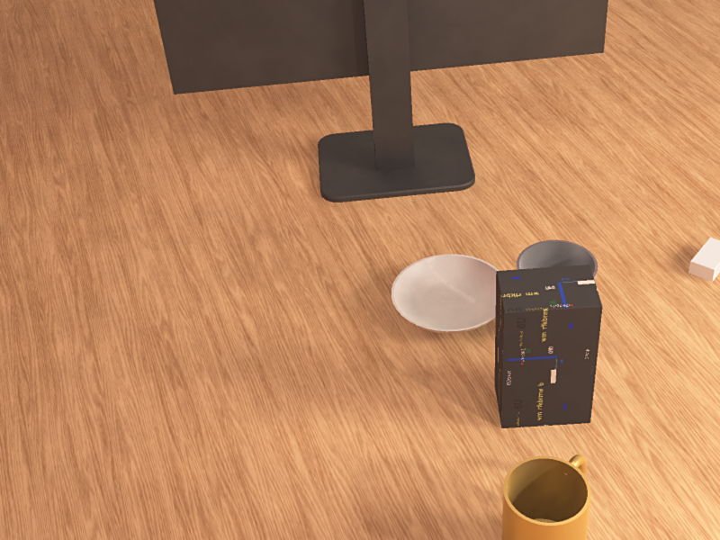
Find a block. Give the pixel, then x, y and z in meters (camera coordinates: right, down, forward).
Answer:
(706, 261), at (0.422, -0.010, 1.240)

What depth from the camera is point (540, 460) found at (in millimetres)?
934

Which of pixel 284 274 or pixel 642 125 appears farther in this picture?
pixel 642 125

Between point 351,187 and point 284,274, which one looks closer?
point 284,274

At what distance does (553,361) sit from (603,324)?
7.88 inches

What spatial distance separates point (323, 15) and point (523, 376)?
1.876ft

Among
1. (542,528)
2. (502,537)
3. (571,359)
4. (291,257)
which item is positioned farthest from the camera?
(291,257)

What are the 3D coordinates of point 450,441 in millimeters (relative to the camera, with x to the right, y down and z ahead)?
(96, 181, 1078)

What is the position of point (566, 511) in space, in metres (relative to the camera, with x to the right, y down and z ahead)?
(0.196, 0.229, 0.966)

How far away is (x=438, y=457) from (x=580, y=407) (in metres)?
0.16

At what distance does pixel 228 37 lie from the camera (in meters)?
1.34

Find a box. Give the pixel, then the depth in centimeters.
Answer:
(546, 346), 100.9 centimeters

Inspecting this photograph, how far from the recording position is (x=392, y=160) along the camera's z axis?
4.756 ft

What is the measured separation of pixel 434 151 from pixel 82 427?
65.0 cm

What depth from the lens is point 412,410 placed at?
111.6 centimetres

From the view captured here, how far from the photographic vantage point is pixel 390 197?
56.10 inches

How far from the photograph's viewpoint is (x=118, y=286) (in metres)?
1.32

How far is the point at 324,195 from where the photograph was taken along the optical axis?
56.18 inches

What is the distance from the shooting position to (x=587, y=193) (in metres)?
1.40
